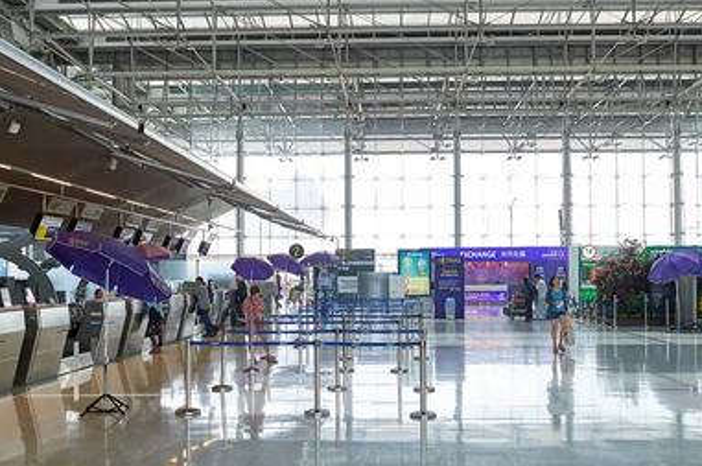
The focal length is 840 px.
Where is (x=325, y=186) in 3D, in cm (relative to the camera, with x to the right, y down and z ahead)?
(-111, -199, 3641)

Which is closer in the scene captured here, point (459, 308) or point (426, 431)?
point (426, 431)

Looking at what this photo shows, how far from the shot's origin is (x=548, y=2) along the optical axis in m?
18.2

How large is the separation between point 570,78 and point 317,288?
11.1 meters

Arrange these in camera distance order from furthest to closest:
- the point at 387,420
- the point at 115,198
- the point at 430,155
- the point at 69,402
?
the point at 430,155 > the point at 115,198 > the point at 69,402 > the point at 387,420

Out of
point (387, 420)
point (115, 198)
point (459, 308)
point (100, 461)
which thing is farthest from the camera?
point (459, 308)

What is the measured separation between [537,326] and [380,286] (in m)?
6.01

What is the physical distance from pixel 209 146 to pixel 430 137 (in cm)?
952

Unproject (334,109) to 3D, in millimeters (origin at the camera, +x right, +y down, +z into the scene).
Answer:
(-545, -4106, 28037)

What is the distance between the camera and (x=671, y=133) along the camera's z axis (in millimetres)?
34022

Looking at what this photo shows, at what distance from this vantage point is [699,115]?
32.0m

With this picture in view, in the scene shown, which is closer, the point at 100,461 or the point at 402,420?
the point at 100,461

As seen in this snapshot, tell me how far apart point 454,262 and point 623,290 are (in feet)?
19.4

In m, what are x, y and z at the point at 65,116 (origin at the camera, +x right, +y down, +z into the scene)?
(-2.81, -1.14, 8.35)

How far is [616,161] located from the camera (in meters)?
36.2

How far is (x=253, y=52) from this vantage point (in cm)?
2383

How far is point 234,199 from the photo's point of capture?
56.7ft

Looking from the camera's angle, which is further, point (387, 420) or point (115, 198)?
point (115, 198)

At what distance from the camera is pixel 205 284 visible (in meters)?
22.0

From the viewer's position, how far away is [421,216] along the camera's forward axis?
37.1 meters

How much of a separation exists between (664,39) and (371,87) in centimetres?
1344

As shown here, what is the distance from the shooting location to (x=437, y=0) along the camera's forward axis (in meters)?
19.2

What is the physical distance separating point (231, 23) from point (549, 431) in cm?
1788
